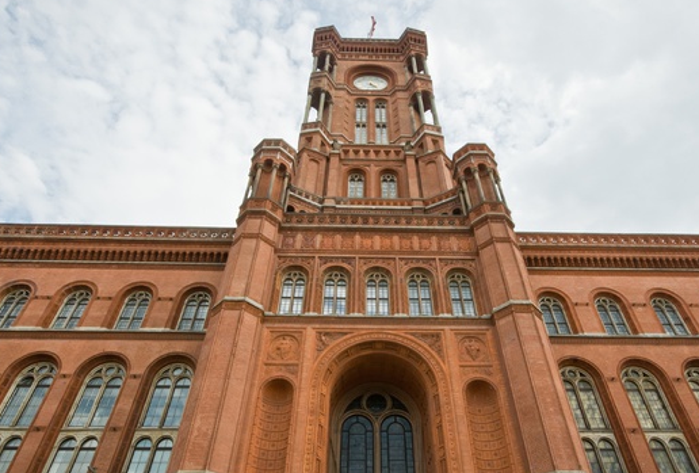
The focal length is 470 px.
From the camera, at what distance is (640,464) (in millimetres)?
15543

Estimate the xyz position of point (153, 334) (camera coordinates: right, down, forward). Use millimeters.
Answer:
(-8053, 4069, 19380)

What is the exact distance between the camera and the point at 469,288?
20.1 meters

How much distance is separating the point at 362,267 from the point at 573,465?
35.9ft

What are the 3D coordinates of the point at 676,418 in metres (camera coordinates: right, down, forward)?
(12.58, 6.98, 17.12)

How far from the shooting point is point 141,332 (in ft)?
63.8

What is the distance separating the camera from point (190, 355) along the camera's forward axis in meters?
18.8

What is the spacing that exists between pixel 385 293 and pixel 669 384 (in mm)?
11932

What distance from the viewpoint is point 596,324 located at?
20212mm

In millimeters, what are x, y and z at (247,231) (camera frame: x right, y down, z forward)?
(-4366, -173, 20437)

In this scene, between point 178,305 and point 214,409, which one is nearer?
point 214,409

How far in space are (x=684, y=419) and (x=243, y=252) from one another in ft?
60.2

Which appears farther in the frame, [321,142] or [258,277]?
[321,142]

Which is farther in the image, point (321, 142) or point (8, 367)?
point (321, 142)

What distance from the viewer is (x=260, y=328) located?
697 inches

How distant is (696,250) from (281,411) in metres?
21.5

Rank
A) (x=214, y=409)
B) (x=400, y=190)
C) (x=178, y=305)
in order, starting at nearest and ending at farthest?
(x=214, y=409)
(x=178, y=305)
(x=400, y=190)

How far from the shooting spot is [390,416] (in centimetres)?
1799

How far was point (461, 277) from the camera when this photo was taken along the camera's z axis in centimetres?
2053

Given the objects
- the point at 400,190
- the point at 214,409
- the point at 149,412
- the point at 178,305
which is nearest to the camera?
the point at 214,409

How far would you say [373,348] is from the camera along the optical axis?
17.7 metres

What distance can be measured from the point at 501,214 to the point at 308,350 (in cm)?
1081

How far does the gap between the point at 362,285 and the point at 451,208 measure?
9.51 meters
